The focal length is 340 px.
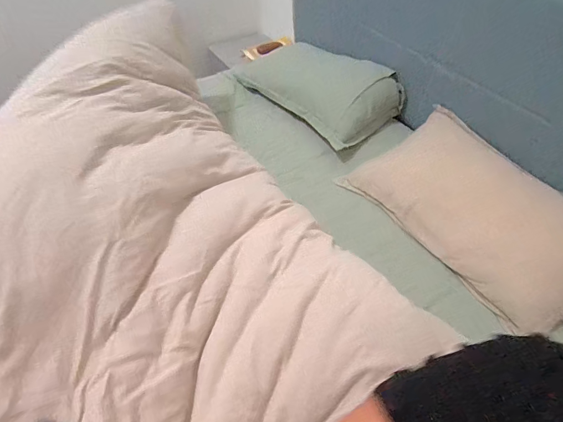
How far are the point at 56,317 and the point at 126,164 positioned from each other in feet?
0.988

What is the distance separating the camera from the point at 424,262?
958 mm

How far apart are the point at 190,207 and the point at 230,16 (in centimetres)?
231.6

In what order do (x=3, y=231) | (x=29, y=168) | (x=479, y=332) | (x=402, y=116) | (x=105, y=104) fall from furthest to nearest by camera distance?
(x=402, y=116) → (x=479, y=332) → (x=105, y=104) → (x=29, y=168) → (x=3, y=231)

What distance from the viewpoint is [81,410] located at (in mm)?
451

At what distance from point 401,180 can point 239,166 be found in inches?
19.36

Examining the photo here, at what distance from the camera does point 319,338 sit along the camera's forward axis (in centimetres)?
54.9

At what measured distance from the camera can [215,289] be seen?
0.627m

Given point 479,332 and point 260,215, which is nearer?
point 260,215

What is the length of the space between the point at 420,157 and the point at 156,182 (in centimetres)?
76.1

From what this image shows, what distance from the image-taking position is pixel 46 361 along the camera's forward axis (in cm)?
45.9

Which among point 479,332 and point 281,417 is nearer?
point 281,417

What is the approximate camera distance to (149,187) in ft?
2.200

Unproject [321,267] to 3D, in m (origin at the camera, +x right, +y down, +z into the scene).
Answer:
(0.073, 0.103, 0.609)

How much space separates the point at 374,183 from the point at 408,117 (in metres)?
0.394

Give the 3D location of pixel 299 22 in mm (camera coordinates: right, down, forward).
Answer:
(89, -925, 1650)

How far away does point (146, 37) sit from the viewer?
0.893 metres

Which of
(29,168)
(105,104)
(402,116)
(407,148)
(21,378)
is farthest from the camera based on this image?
(402,116)

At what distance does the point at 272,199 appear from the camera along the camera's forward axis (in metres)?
0.790

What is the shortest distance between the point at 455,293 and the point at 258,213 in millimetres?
588

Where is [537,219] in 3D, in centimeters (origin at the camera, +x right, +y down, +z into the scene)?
(68.6, 2.2, 90.5)

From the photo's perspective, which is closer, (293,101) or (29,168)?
(29,168)

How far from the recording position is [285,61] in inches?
60.34
